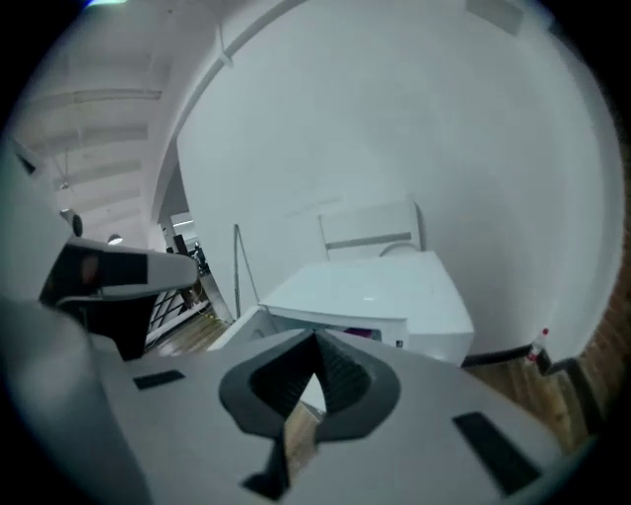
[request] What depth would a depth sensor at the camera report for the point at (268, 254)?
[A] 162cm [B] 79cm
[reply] B
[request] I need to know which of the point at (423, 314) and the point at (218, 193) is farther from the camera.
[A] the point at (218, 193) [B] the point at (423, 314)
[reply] A
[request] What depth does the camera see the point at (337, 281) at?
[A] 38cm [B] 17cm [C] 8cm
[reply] A
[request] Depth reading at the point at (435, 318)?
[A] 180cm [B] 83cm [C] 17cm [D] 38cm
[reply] C
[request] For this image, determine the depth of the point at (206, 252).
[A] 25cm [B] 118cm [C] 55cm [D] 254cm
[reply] B
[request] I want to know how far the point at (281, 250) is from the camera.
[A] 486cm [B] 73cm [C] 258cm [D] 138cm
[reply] B
